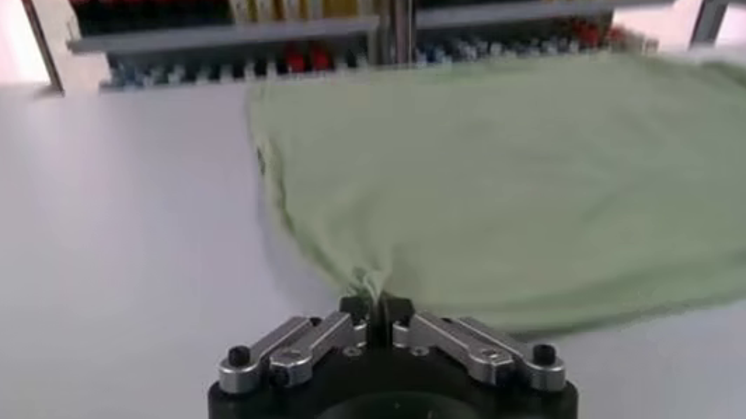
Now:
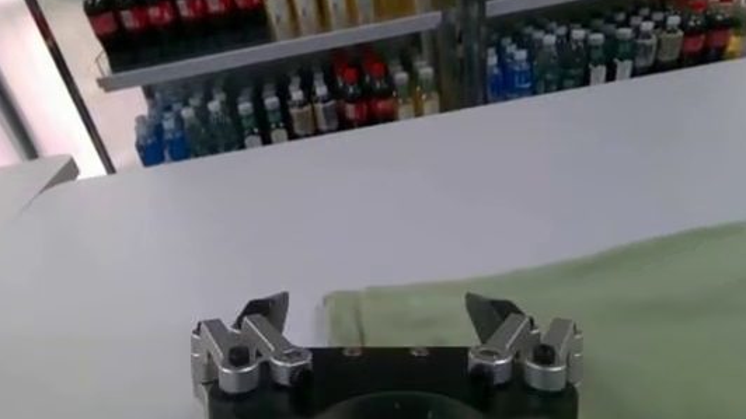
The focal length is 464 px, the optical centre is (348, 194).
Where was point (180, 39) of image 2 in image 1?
[148, 15]
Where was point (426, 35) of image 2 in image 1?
[372, 40]
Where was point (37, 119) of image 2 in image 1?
out of view
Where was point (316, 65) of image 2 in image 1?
[271, 56]
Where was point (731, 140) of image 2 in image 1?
[511, 98]
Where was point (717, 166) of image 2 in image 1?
[494, 109]
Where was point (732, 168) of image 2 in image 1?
[501, 110]
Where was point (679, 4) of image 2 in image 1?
[580, 35]
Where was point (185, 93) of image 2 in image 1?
[148, 64]
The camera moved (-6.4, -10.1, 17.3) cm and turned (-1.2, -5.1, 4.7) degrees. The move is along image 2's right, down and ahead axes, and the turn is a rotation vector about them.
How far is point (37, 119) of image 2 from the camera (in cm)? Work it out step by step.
In image 1: out of view, so can't triangulate
Estimated depth ~ 192.1 cm
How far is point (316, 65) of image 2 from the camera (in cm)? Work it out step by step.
In image 1: (271, 56)
Lens distortion: small
With the camera's turn undone = (271, 56) rotated by (1.2, 5.1, -4.7) degrees = (301, 52)
Parallax in x = 301 - 316 = -15 px
Pixels from centre = 301 - 348 = -47 px
Depth = (focal length * move right - pixels from centre * move ahead) / parallax = (464 * (-6.4) - (-47) * 17.3) / (-15) = (-2969.6 - (-813.1)) / (-15) = -2156.5 / (-15) = 143.8 cm
